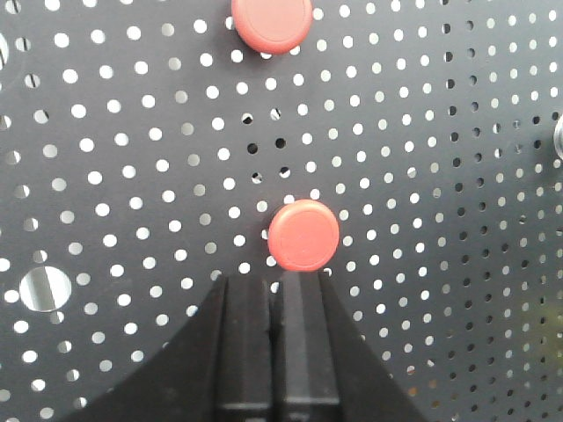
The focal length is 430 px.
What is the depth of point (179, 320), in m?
0.234
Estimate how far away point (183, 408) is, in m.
0.062
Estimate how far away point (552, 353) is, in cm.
33.6
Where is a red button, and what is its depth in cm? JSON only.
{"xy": [303, 235], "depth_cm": 23.1}
